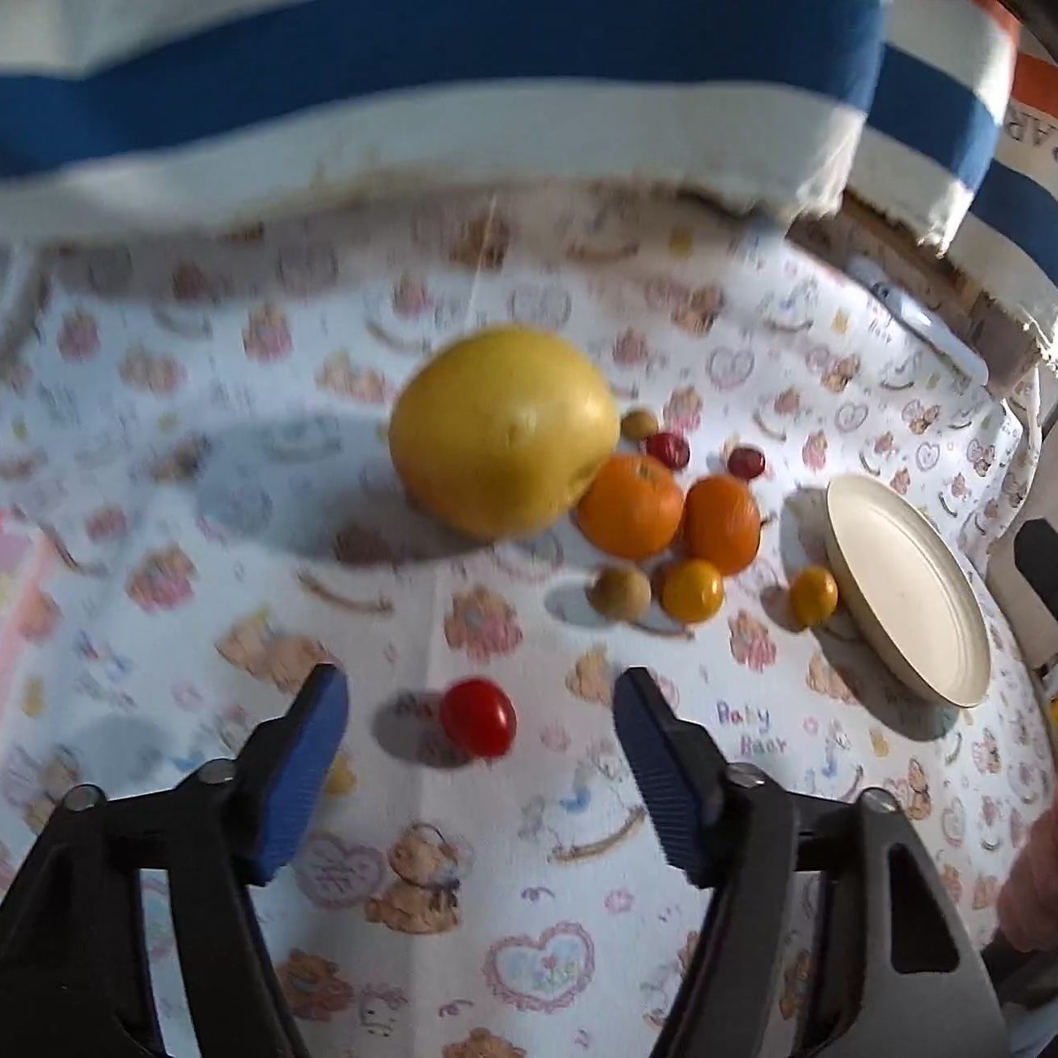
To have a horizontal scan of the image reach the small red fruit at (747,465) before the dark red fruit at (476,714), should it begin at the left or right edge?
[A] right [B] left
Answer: A
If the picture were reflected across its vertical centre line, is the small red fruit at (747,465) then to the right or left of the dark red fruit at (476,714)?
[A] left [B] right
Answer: A
